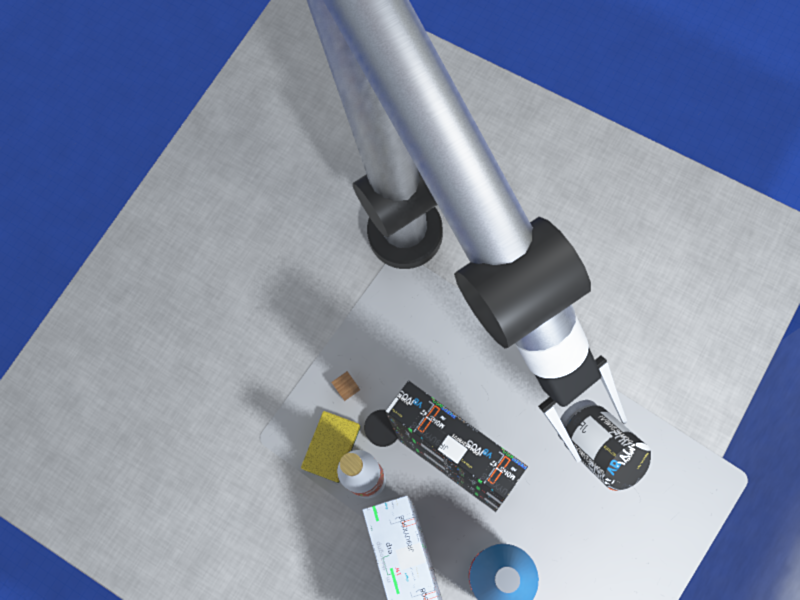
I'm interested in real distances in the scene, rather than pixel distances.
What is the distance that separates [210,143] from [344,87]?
0.604 meters

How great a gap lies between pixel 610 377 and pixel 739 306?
504mm

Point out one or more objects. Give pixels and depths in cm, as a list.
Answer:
- bottle (361,474): 124.1 cm
- box (454,446): 113.8 cm

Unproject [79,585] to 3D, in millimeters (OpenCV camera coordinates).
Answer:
(-740, 659, 2066)

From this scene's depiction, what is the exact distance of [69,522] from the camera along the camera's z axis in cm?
144.3

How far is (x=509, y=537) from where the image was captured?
1.391m

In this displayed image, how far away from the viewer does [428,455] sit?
1307 mm

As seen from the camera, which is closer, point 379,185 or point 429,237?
point 379,185

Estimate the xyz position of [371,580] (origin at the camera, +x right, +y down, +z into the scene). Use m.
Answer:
(-0.044, 0.435, 1.388)

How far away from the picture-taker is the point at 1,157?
239.3 cm

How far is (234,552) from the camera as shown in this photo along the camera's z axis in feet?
4.636

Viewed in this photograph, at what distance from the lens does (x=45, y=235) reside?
2.321 m

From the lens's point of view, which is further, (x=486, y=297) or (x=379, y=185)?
(x=379, y=185)

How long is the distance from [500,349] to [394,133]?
45.9 cm

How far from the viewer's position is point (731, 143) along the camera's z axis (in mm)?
2274

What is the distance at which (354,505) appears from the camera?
1420 mm

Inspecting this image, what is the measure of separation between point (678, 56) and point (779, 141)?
0.342m

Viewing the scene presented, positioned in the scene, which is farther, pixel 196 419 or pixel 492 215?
pixel 196 419
